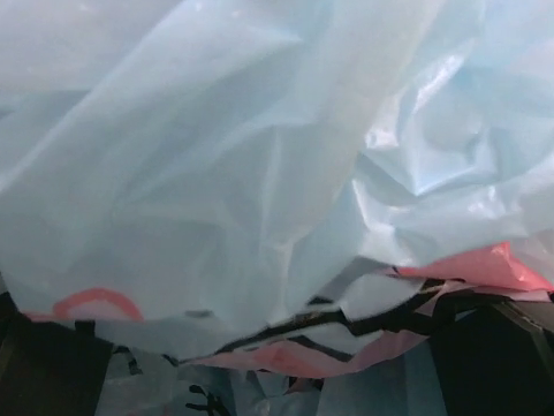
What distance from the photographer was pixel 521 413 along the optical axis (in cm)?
8.7

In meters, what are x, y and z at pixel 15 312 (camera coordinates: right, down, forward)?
(-0.048, 0.019, 0.091)

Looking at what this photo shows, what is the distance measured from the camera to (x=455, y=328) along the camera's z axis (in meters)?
0.11

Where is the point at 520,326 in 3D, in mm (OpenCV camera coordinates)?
(43, 21, 87)

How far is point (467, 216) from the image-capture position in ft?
0.26

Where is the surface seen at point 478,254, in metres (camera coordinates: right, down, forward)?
(0.035, 0.008, 0.087)

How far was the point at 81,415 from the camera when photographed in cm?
11.6

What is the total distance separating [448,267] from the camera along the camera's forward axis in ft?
0.29

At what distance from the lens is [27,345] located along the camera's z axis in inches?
3.60

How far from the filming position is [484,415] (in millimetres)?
103

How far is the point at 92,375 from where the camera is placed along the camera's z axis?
122 millimetres

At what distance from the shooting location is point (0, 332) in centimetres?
8.5
